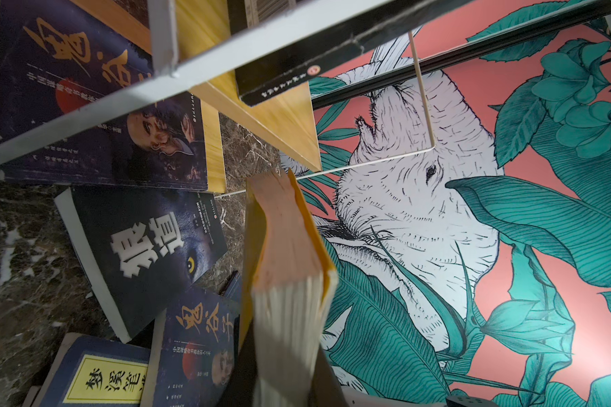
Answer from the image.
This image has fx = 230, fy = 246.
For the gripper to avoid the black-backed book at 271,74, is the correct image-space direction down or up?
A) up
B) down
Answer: B
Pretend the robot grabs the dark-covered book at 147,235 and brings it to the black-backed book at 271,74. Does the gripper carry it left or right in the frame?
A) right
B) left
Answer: A
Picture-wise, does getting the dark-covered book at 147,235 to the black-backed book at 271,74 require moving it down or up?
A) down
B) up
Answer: B
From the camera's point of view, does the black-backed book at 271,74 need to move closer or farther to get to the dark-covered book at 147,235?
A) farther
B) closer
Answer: A
